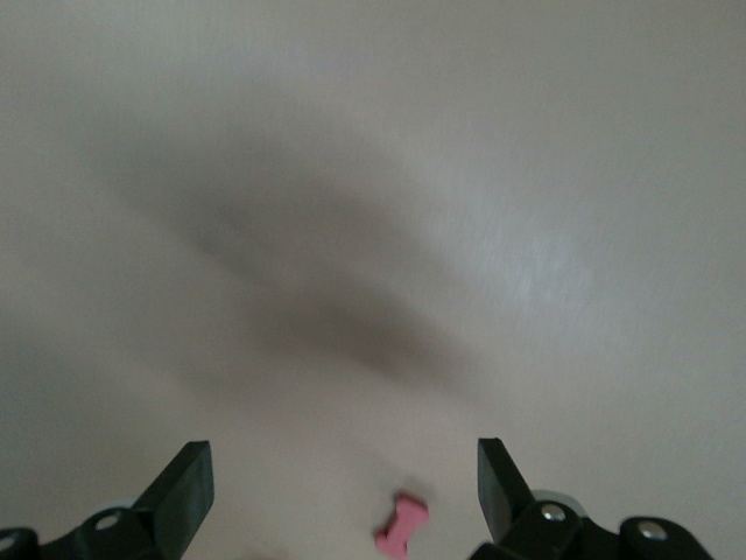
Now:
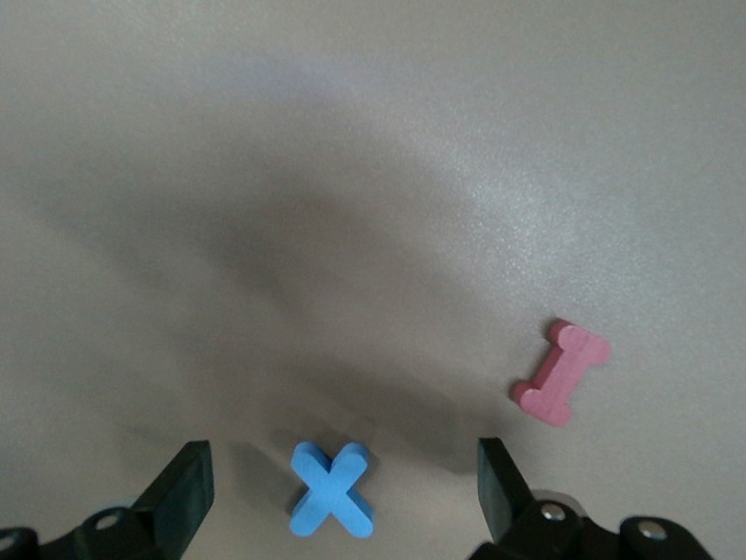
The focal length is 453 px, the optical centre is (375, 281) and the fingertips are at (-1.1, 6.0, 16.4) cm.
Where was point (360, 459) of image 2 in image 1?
out of view
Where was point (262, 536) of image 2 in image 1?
out of view
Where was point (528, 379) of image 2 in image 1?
[382, 528]
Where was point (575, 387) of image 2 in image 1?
[408, 538]
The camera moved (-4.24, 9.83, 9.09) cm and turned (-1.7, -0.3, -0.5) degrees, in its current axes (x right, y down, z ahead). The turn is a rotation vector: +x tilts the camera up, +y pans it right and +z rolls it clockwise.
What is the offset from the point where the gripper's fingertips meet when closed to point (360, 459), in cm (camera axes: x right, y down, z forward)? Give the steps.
In image 1: out of view, so can't triangulate
Depth ≈ 14.7 cm
Right of the camera = (x - centre x) * depth / focal length = (360 - 375) * 14.7 / 453 = -0.5 cm
Down from the camera = (y - centre y) * depth / focal length = (459 - 281) * 14.7 / 453 = 5.8 cm
From the fingertips = (right, down, depth) - fingertips = (-0.5, 5.8, 14.7) - (-1.1, 6.0, 16.4) = (0.6, -0.2, -1.7) cm
Between the fingers? yes
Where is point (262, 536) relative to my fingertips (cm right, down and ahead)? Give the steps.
In image 1: out of view, so can't triangulate
Depth ≈ 16.3 cm
Right of the camera = (x - centre x) * depth / focal length = (262 - 375) * 16.3 / 453 = -4.1 cm
Down from the camera = (y - centre y) * depth / focal length = (536 - 281) * 16.3 / 453 = 9.2 cm
From the fingertips = (right, down, depth) - fingertips = (-4.1, 9.2, 16.3) - (-1.1, 6.0, 16.4) = (-3.0, 3.2, -0.1) cm
Between the fingers? no
